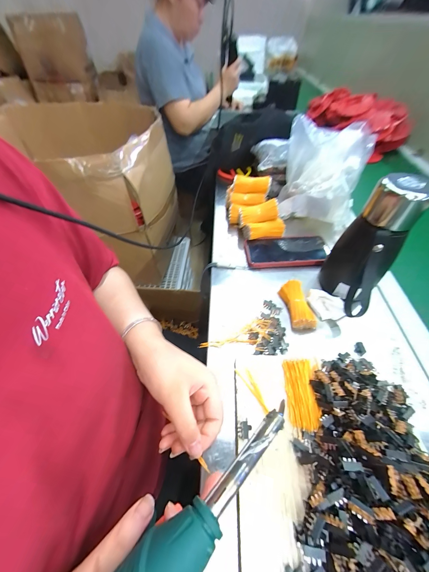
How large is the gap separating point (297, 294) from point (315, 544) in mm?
270

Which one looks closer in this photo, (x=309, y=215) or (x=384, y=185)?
(x=384, y=185)

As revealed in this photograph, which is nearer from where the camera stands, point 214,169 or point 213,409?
point 213,409

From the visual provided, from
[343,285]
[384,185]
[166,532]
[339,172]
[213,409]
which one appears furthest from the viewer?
[339,172]

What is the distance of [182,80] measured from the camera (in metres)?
0.889

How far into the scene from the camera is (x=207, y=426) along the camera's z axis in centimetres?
23.6

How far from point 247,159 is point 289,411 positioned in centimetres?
66.8

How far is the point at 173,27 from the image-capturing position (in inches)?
32.13

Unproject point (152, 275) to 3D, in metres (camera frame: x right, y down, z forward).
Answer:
(-0.257, -0.044, 0.910)

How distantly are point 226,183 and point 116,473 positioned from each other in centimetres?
68.1

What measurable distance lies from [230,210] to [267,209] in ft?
0.277

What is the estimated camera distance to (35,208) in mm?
205

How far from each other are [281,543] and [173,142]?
1.185 metres

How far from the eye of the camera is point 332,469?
21.4 centimetres

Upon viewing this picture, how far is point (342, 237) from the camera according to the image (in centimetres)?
35.1

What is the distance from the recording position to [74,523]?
190 millimetres

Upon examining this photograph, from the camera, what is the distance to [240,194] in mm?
501

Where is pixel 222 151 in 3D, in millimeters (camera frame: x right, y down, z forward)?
(26, -420, 689)

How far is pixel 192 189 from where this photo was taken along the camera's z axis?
1134mm

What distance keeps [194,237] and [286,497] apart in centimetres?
154.8

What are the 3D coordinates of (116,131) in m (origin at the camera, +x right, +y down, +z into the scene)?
(-0.418, -0.660, 0.942)

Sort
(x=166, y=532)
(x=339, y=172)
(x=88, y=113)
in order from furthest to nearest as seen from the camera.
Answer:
(x=88, y=113) > (x=339, y=172) > (x=166, y=532)
